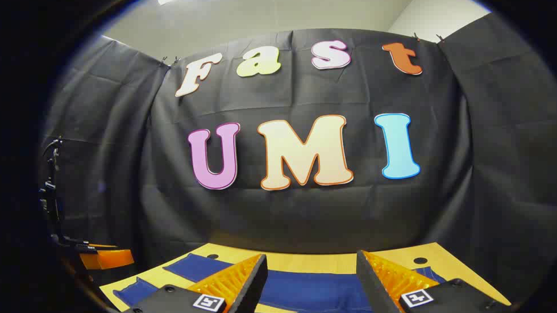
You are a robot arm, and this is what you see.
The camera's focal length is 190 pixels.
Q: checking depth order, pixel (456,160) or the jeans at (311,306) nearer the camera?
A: the jeans at (311,306)
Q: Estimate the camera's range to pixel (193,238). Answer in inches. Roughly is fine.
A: roughly 32 inches
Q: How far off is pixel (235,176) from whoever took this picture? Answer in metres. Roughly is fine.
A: roughly 0.80 metres
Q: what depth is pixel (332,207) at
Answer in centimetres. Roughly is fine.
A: roughly 71 centimetres
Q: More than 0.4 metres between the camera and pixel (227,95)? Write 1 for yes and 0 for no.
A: 1
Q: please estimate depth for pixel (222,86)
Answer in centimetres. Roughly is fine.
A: roughly 88 centimetres
